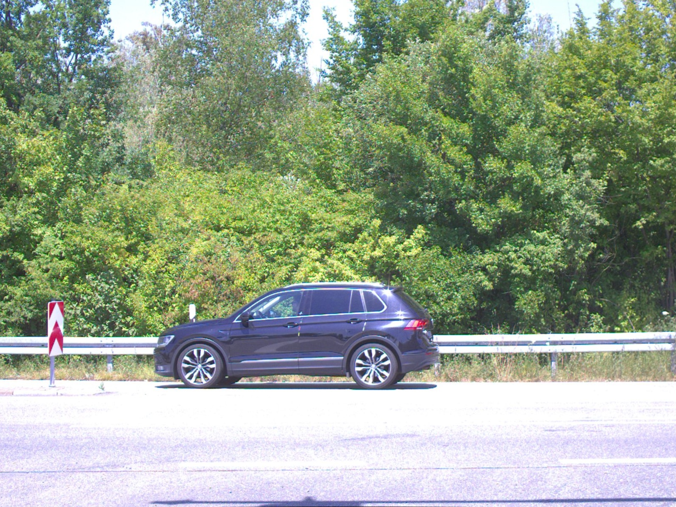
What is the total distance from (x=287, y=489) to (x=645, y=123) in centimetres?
1845

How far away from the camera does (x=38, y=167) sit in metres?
30.9

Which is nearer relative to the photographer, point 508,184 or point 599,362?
point 599,362

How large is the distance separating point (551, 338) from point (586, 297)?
366cm

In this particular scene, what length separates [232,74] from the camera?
124 ft

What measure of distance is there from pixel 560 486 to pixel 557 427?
15.5 feet

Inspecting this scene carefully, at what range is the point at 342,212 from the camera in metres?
29.3

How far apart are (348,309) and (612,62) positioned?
830 centimetres

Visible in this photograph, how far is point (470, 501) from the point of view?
30.2 ft

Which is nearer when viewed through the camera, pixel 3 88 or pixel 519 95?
pixel 519 95

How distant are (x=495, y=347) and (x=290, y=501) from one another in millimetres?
15601

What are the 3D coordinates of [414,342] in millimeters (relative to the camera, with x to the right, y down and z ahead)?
(1163, 1343, 22005)

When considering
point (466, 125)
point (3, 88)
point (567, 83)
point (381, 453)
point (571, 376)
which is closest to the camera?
point (381, 453)

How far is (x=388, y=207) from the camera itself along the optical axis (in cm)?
2768

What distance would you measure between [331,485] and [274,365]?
12310 mm

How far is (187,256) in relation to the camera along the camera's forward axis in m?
29.7

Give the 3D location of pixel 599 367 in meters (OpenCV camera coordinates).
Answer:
(4.43, 1.92, 24.49)

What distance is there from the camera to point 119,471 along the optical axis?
425 inches

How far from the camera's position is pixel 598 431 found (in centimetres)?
1397

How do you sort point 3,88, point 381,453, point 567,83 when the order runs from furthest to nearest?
1. point 3,88
2. point 567,83
3. point 381,453

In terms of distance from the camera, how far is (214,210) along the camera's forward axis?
30781 millimetres

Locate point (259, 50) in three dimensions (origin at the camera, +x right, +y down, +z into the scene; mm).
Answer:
(-1965, -5020, 36065)
